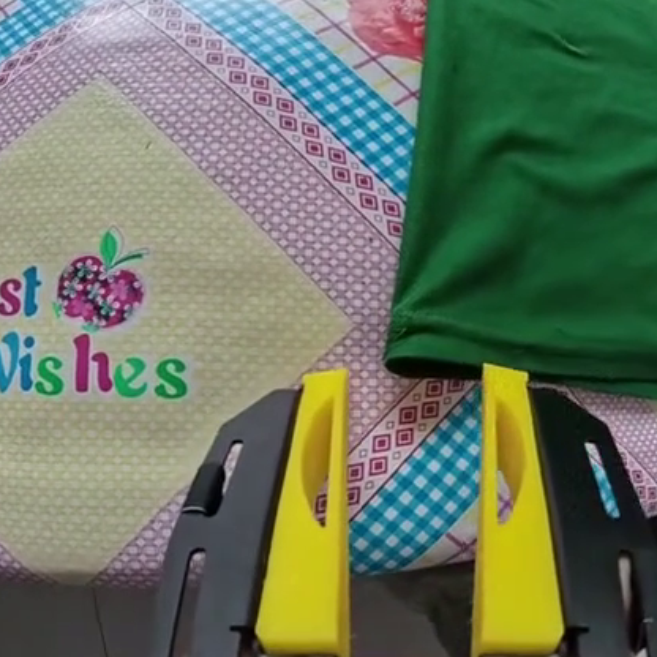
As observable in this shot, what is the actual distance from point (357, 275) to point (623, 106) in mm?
257

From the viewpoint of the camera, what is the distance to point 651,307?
0.768ft

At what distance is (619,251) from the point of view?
0.238 metres

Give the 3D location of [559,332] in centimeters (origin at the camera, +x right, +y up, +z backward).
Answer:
(12.3, 0.0, -21.7)

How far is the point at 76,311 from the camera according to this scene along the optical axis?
0.183 meters

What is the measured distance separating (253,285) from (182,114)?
3.76 inches

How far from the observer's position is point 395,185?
0.217m

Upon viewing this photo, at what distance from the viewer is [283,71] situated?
0.218 m

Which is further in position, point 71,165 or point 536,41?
point 536,41

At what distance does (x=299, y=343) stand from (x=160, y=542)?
4.10 inches

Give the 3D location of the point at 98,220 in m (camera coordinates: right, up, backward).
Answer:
(-0.105, 0.050, -0.191)

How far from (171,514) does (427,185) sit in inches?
7.44

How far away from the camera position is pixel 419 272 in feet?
0.664

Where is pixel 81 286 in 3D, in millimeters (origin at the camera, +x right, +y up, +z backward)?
(-110, 20, -185)

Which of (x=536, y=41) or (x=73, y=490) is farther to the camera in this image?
(x=536, y=41)

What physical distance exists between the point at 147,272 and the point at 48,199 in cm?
6.5

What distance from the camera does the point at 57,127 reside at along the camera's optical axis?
19.6 cm

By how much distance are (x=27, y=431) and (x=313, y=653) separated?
170 millimetres

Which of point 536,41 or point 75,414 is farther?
point 536,41

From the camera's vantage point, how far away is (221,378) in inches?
7.42

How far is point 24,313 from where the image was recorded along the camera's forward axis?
180 mm
